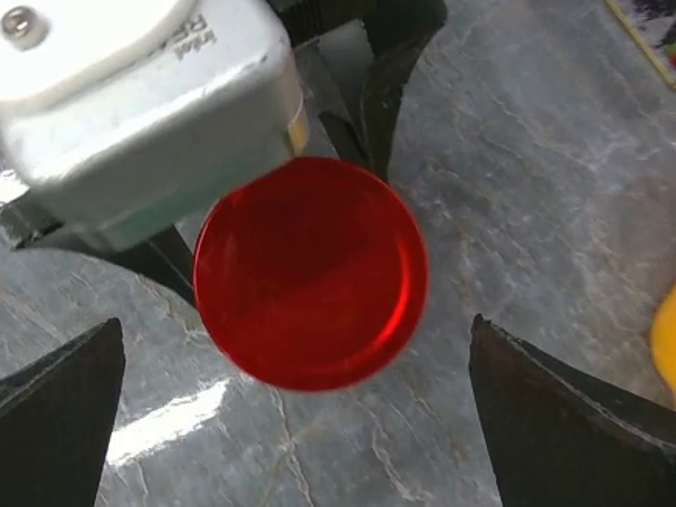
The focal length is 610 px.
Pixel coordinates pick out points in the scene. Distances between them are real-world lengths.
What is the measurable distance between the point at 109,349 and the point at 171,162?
6.8cm

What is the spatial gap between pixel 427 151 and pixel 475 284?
68mm

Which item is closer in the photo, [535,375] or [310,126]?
[535,375]

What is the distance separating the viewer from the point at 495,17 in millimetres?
297

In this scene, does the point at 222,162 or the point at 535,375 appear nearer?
the point at 222,162

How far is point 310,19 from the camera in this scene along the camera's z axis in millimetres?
89

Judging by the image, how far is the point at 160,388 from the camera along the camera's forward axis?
0.28 meters

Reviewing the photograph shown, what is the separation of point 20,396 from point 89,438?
0.03m

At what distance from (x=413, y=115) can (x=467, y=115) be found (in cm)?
2.6

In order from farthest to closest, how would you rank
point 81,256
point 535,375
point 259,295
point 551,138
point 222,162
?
point 551,138 > point 81,256 > point 259,295 > point 535,375 > point 222,162

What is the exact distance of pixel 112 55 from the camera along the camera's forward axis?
0.253 feet

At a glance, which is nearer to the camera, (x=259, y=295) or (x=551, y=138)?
(x=259, y=295)

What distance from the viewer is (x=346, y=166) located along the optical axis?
0.16 meters

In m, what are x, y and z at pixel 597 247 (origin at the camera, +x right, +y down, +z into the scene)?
(0.126, -0.003, 0.300)

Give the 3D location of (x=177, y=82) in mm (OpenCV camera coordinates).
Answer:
(-21, -22, 78)

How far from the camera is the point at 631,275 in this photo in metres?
0.30

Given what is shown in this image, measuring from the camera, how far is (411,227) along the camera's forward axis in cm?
16.2

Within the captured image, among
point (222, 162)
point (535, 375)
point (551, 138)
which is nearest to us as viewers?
point (222, 162)

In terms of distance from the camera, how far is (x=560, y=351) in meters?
0.30

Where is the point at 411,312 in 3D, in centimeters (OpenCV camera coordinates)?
(1.9, 1.6, 16.2)

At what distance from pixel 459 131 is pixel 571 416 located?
8.51 inches

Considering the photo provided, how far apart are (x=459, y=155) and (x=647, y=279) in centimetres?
11.0

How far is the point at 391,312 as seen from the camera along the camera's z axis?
16.2 cm
